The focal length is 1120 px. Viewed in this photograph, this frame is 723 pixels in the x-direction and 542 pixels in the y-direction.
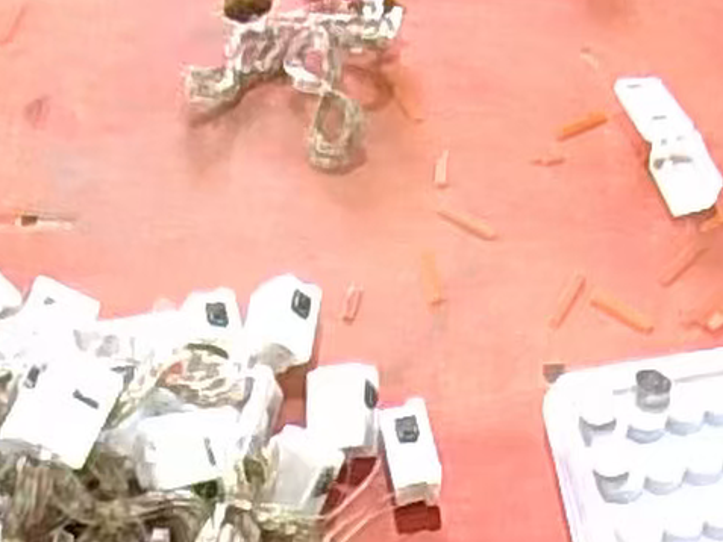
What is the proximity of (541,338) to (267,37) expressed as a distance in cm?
15.7

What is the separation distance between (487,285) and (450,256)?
0.017 metres

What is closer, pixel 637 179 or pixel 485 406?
pixel 485 406

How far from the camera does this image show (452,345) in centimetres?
35.8

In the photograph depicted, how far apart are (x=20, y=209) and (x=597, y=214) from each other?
198 mm

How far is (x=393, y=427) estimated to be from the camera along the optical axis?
322 millimetres

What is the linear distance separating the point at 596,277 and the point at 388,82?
0.111 meters

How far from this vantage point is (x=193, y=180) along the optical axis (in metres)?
0.403

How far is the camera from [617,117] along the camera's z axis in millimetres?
406

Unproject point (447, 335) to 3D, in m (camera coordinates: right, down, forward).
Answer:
(0.029, 0.021, 0.360)

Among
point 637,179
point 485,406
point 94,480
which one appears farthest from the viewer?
point 637,179

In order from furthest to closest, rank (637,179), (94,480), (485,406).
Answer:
(637,179), (485,406), (94,480)

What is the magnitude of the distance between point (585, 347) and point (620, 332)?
0.52 inches

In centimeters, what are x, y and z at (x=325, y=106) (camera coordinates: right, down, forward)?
(-1.1, -5.7, 40.1)

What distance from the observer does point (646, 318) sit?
0.359m

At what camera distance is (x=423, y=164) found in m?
0.400

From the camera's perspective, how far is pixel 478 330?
1.184ft

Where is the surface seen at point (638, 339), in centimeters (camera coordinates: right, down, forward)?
(9.0, 2.2, 35.6)

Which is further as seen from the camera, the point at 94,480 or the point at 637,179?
the point at 637,179

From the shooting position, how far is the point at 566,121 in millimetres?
408

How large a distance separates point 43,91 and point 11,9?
0.046 meters

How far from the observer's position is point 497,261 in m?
0.376
